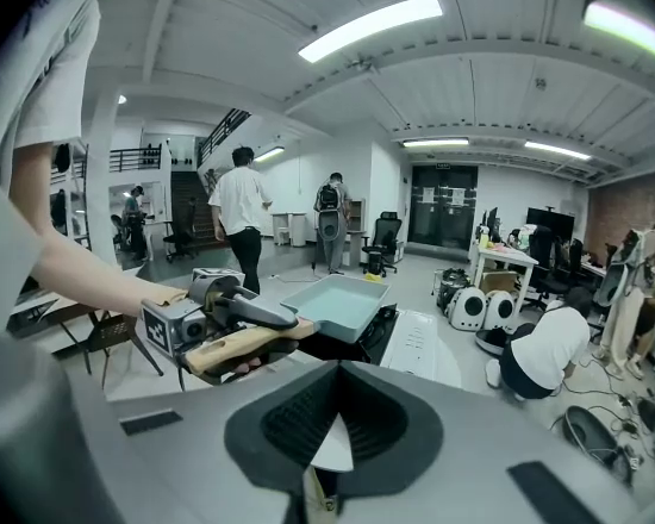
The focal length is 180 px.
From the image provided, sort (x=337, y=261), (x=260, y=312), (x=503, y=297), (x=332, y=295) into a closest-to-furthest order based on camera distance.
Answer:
(x=260, y=312) < (x=332, y=295) < (x=503, y=297) < (x=337, y=261)

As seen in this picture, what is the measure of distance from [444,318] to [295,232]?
3.33m

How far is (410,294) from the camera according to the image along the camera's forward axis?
2224 millimetres

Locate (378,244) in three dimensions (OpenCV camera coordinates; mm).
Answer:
(962, -338, 3328)

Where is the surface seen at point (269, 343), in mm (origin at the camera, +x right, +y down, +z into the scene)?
(-70, 95, 196)

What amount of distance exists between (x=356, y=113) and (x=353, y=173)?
1.09 metres

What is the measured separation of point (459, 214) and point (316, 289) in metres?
5.19

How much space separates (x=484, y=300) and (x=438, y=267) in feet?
7.40

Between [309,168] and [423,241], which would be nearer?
[309,168]

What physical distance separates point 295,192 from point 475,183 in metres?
4.57

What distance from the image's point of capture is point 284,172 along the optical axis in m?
4.33

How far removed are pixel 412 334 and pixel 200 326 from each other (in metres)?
0.36

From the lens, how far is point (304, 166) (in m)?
3.90

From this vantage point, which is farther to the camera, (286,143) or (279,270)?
(286,143)

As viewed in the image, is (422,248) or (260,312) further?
(422,248)

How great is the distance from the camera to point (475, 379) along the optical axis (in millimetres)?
867

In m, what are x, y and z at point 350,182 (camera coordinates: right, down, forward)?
(0.426, -1.523, 3.283)

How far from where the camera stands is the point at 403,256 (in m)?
4.28

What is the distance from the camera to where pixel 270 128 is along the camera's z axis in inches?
127.11

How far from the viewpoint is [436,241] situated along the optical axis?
4503mm

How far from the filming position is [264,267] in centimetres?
290.3

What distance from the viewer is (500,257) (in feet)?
4.16

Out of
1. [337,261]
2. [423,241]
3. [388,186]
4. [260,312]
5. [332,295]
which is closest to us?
[260,312]
